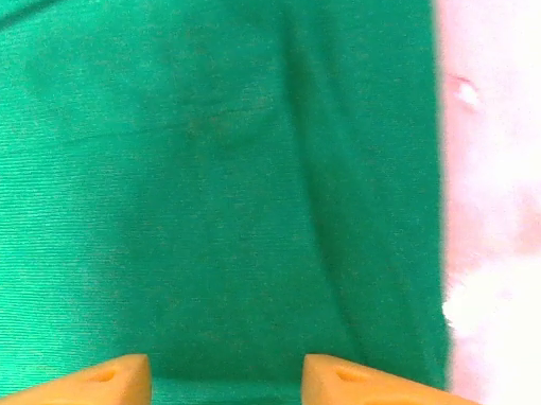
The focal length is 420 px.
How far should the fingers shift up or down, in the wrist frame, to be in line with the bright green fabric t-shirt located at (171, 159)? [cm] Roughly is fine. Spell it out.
up: four centimetres

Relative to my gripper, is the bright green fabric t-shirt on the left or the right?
left

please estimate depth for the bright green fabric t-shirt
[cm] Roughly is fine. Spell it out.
nine centimetres

